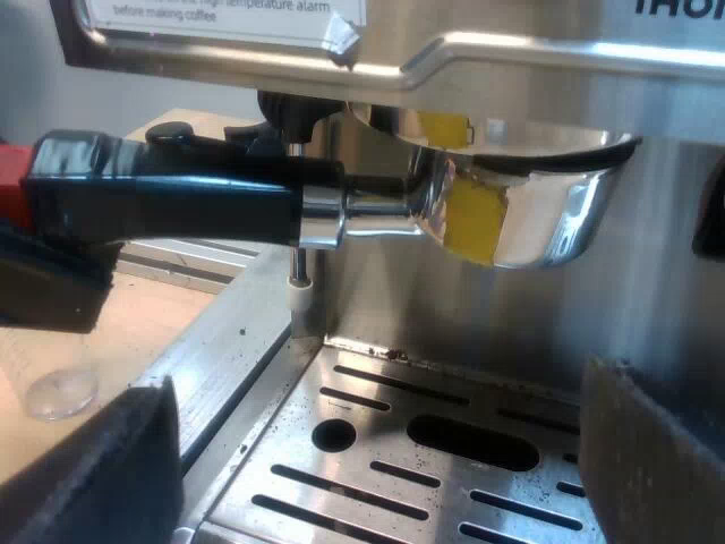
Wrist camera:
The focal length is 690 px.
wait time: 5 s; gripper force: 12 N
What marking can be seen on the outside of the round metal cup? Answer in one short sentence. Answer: It has a yellow patch on its side.
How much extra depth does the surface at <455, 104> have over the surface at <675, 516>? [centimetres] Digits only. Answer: 6.3
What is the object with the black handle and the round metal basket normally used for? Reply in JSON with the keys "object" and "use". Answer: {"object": "portafilter", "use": "holding ground coffee while espresso is brewed"}
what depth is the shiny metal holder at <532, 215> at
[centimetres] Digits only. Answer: 20.2
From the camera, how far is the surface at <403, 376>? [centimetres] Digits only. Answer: 33.1
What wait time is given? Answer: 5 s
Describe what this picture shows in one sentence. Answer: A shiny metal portafilter with a black handle is held under the front of a stainless steel coffee machine, above a slotted metal tray.
